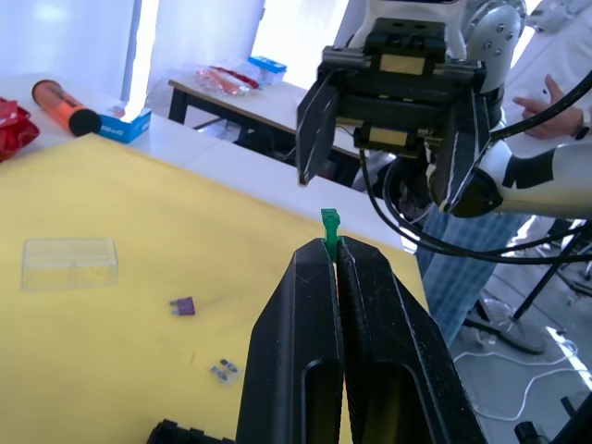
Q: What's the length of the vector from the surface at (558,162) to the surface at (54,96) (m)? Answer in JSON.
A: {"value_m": 0.668}
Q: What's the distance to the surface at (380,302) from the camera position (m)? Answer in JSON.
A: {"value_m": 0.067}
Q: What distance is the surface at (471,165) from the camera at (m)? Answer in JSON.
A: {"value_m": 0.134}
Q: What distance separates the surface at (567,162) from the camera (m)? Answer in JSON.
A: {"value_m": 0.304}
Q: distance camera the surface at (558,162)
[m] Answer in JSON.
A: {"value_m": 0.308}
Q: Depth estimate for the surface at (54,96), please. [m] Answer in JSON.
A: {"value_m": 0.561}
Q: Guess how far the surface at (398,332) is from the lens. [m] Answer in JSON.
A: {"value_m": 0.062}
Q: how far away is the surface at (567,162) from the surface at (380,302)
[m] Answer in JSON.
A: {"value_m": 0.326}
